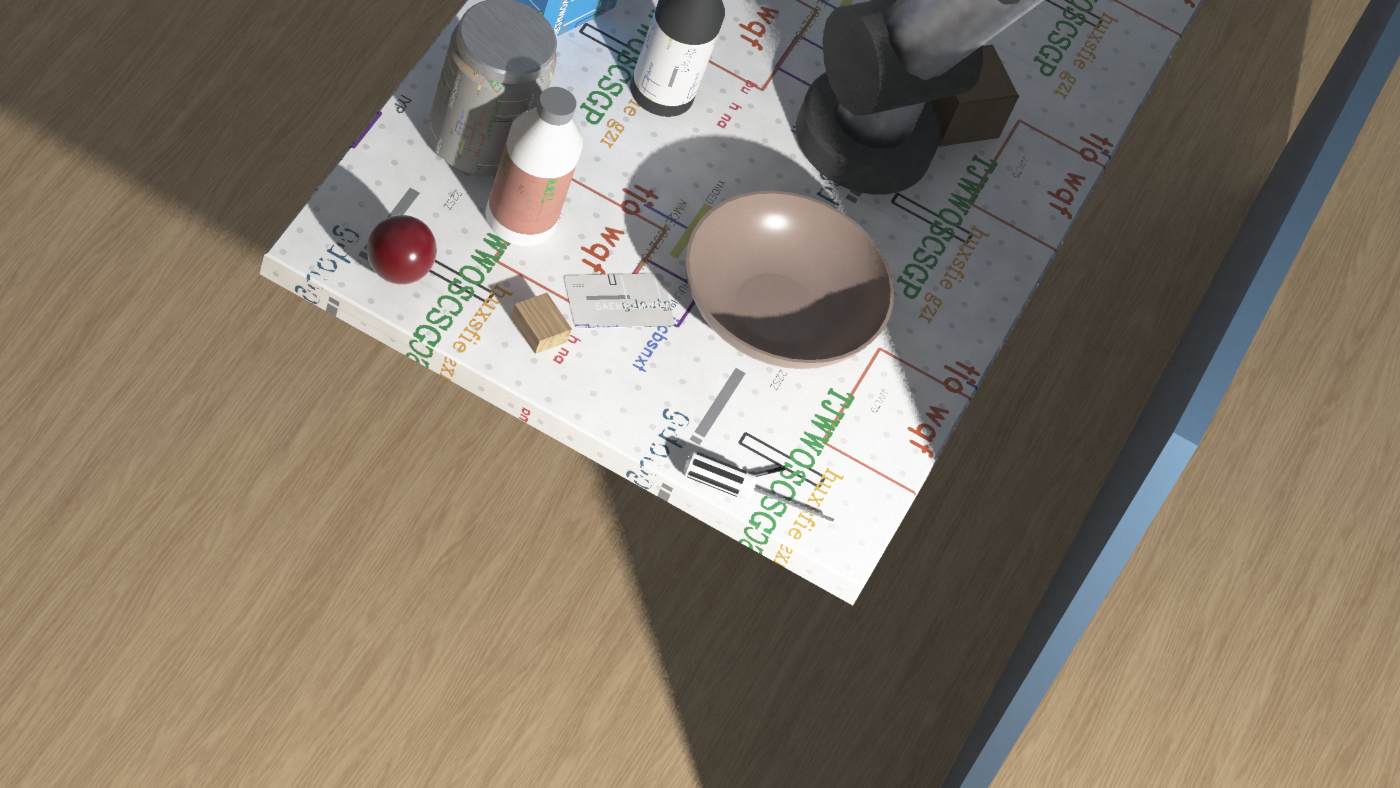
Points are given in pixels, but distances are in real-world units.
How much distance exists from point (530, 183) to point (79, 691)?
84.2 cm

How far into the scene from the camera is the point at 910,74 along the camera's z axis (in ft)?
9.827

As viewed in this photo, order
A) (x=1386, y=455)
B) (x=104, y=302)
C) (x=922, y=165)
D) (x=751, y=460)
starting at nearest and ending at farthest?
1. (x=751, y=460)
2. (x=922, y=165)
3. (x=104, y=302)
4. (x=1386, y=455)

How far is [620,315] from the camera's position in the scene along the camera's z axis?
2.959m

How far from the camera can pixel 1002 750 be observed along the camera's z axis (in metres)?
2.907

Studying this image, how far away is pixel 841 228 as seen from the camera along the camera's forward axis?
3.022 meters

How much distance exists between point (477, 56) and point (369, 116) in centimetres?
106.3

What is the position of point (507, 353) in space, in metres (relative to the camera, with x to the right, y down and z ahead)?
(-0.156, -0.033, 2.909)

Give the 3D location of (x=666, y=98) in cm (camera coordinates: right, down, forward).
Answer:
(-2.9, -25.4, 307.9)

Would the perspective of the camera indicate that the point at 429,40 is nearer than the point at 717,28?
No

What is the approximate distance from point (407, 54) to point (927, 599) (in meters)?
0.865

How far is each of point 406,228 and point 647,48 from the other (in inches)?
11.92

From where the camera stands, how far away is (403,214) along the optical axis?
2.967 m

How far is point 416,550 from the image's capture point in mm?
3636

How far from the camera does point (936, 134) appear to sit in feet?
10.219

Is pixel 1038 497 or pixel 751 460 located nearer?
pixel 751 460

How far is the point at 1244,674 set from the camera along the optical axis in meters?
3.796
